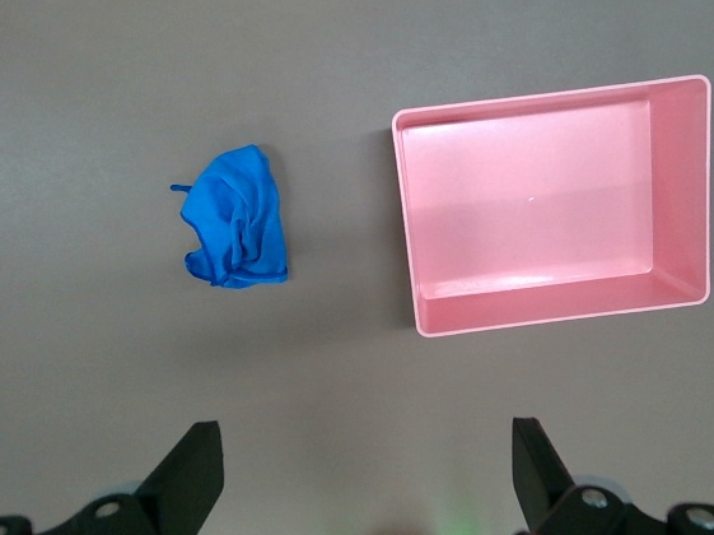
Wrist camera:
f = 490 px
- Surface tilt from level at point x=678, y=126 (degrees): 86 degrees
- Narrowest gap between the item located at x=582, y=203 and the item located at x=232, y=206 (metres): 0.15 metres
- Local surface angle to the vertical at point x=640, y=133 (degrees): 89 degrees
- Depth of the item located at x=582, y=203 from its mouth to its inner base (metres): 0.09 metres
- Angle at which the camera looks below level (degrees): 75 degrees
